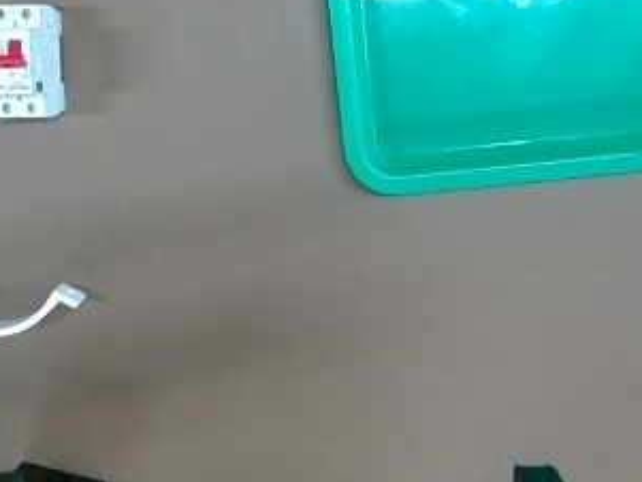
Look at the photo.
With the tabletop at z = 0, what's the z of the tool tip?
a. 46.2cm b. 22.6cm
a
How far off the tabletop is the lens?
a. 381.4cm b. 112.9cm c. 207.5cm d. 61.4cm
d
